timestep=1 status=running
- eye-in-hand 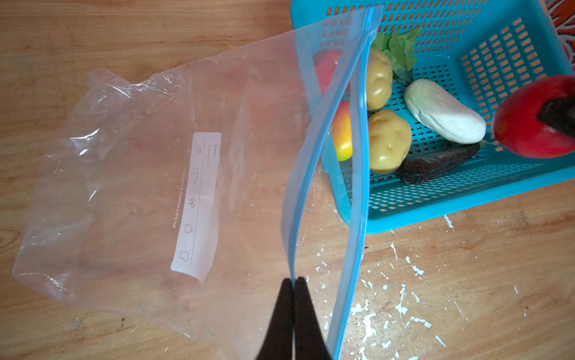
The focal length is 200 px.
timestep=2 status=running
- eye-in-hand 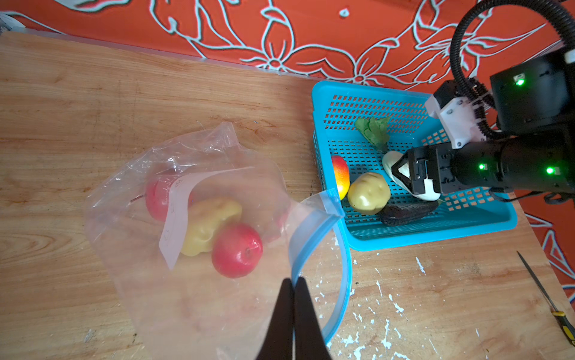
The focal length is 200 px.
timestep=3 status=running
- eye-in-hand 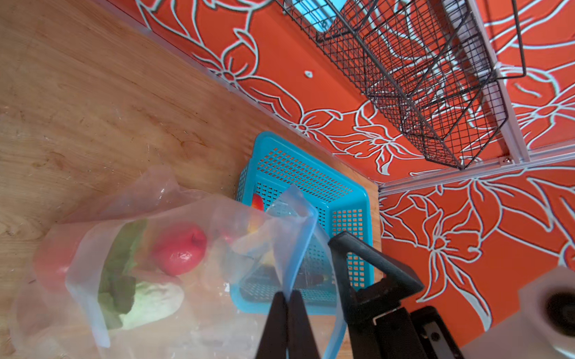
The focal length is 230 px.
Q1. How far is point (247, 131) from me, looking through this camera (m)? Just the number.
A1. 0.512

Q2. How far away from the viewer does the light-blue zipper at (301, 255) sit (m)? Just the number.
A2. 0.099

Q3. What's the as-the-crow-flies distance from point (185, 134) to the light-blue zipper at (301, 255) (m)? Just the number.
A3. 0.381

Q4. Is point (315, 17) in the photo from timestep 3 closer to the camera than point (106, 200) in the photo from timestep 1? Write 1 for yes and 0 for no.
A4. 1

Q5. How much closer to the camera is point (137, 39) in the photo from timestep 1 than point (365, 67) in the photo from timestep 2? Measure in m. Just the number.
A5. 0.219

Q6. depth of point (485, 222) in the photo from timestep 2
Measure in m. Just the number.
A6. 0.362

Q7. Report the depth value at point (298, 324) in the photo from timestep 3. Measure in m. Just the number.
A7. 0.076

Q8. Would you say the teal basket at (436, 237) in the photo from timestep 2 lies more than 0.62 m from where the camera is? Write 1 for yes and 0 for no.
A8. 0

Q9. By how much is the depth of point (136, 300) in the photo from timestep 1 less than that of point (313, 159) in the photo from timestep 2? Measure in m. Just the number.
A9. 0.171

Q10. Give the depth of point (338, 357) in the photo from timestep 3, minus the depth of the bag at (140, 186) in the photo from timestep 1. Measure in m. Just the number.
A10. 0.284

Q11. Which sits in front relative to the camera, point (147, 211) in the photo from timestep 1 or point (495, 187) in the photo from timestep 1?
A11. point (495, 187) in the photo from timestep 1

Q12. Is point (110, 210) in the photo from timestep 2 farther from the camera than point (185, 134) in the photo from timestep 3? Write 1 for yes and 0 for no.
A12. 0

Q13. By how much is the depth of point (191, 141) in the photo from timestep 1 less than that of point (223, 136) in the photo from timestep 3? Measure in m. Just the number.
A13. 0.178

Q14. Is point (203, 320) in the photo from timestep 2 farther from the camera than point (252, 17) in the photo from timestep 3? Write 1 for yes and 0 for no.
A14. 0

